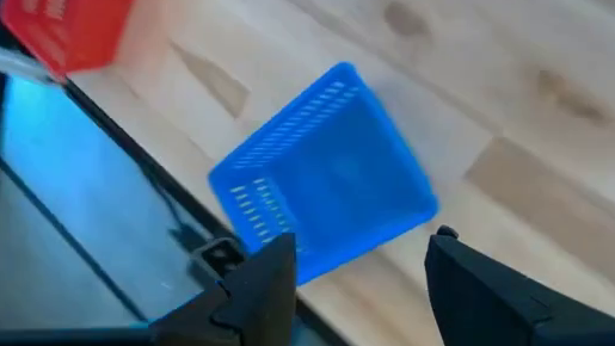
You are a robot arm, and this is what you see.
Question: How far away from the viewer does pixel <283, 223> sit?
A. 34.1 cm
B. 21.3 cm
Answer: A. 34.1 cm

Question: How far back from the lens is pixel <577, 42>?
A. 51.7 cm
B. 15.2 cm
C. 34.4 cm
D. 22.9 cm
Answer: D. 22.9 cm

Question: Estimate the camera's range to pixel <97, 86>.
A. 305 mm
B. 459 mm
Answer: B. 459 mm

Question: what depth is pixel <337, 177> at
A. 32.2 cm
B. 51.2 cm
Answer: A. 32.2 cm

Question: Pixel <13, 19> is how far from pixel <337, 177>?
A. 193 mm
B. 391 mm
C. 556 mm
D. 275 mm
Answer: B. 391 mm

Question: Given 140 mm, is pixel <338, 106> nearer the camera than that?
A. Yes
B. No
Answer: B. No

